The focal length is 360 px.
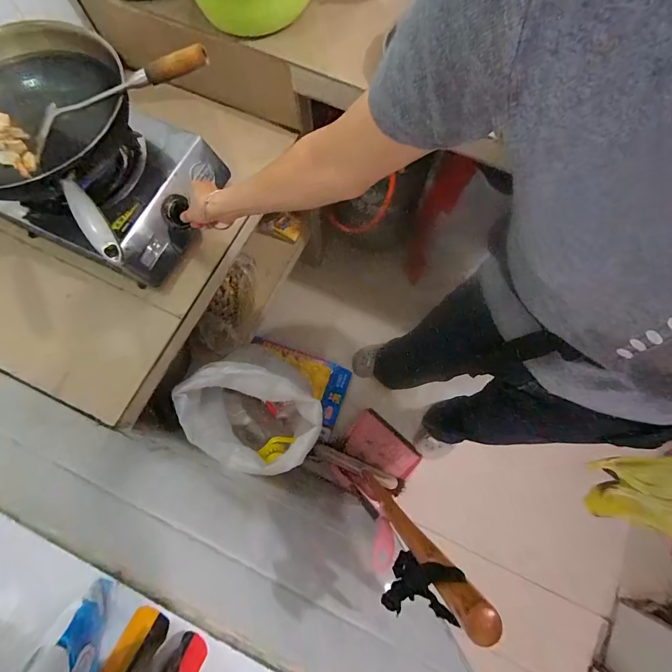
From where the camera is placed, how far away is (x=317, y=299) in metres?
1.341

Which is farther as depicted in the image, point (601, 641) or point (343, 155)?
point (601, 641)

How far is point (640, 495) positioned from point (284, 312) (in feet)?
3.820

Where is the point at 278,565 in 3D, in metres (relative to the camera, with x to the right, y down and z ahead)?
(-0.064, 0.254, 0.394)

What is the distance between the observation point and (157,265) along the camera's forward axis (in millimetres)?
652

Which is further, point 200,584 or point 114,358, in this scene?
point 114,358

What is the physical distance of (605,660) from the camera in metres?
1.005

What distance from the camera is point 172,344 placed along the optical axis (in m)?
0.681

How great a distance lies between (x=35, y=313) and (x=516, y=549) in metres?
1.489

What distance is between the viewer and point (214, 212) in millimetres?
555

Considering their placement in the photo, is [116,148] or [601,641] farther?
[601,641]

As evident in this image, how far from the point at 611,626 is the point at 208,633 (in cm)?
136.3

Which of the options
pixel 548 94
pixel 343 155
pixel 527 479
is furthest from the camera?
pixel 527 479

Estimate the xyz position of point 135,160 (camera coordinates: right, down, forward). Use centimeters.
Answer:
(-36.4, -31.9, 64.7)

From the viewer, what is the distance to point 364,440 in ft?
3.959

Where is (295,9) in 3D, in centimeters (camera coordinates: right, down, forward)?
(-7.2, -57.7, 63.0)

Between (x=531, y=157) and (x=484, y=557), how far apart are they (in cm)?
125.0

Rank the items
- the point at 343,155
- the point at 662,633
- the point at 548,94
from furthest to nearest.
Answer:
1. the point at 662,633
2. the point at 343,155
3. the point at 548,94

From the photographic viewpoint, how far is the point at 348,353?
1367 mm

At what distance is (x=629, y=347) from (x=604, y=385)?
129mm

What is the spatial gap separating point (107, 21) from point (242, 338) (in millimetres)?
771

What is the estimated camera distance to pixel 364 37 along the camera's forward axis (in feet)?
2.427

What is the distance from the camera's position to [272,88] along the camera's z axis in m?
0.682
